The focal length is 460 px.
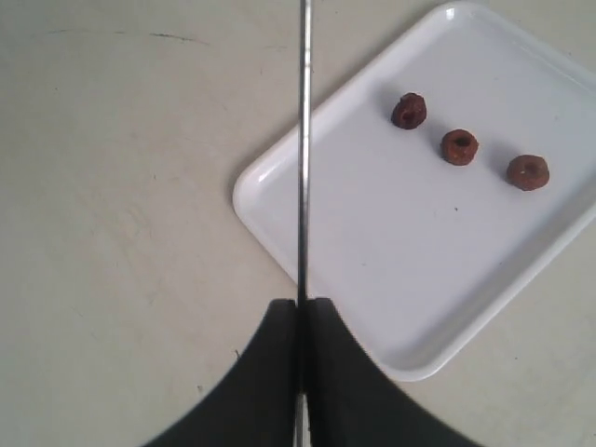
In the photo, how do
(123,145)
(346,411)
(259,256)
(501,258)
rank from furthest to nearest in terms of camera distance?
(123,145), (259,256), (501,258), (346,411)

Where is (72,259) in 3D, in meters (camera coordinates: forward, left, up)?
(0.368, 0.178, -0.043)

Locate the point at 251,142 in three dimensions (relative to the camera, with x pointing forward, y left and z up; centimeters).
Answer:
(37.7, 3.7, 5.2)

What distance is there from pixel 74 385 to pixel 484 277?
0.294m

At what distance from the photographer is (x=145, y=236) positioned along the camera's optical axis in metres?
0.364

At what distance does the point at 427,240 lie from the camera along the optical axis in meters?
0.320

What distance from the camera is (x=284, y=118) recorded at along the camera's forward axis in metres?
0.380

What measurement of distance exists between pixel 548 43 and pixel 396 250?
20.8 centimetres

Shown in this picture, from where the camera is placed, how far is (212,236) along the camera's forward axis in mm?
353

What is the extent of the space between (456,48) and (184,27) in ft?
0.808

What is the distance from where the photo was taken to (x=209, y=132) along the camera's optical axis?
1.274 ft

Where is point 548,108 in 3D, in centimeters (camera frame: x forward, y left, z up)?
(34.0, -18.5, 7.1)

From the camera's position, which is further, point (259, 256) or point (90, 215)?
point (90, 215)

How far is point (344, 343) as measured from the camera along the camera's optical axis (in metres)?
0.092

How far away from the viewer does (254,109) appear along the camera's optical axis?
389mm

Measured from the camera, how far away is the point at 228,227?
1.158 ft

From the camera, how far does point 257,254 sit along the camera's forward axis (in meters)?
0.340

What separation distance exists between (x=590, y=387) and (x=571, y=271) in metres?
0.070

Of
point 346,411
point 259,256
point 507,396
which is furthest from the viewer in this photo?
point 259,256

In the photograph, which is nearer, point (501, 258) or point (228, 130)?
point (501, 258)

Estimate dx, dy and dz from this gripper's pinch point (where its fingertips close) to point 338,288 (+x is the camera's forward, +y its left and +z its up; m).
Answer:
(0.200, -0.028, -0.024)

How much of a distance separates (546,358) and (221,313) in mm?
212

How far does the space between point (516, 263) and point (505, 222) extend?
0.029m

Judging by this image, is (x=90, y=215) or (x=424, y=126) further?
(x=90, y=215)

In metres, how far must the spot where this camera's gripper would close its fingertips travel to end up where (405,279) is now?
0.207

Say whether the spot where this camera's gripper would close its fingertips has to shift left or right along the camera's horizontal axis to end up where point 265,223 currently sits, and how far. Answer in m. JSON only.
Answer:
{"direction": "left", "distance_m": 0.025}

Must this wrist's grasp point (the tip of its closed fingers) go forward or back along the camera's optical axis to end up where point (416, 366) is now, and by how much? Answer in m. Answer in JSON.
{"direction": "forward", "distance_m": 0.169}
